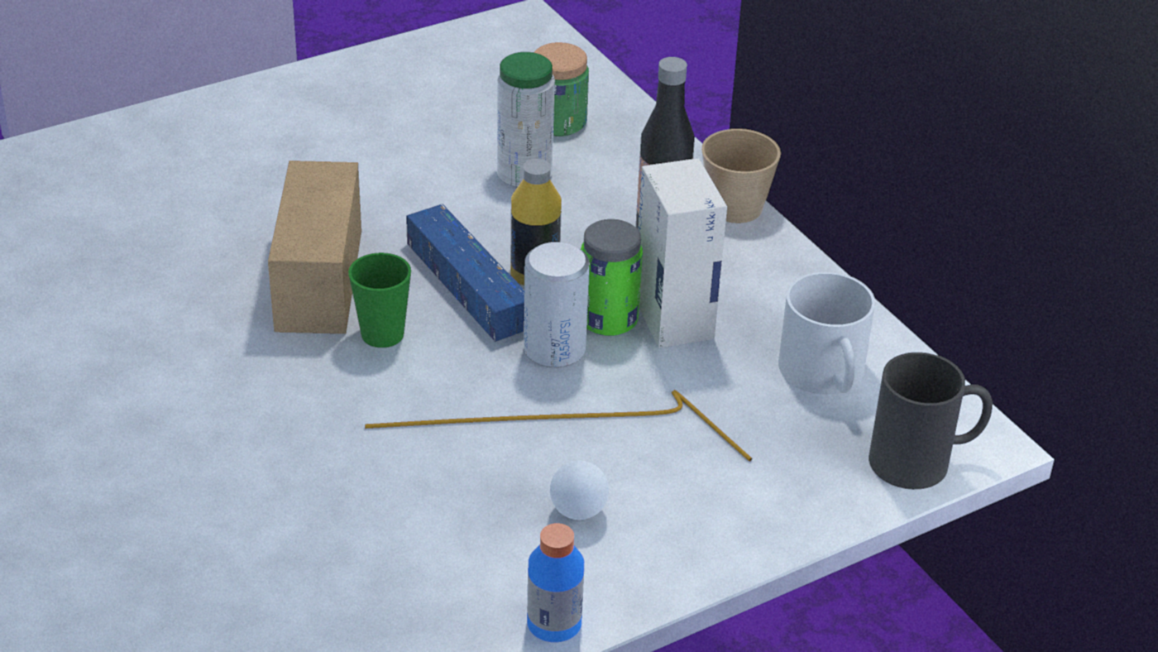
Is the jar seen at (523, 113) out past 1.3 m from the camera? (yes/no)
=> yes
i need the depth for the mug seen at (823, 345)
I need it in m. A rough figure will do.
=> 2.0
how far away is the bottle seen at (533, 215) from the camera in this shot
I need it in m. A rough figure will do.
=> 2.1
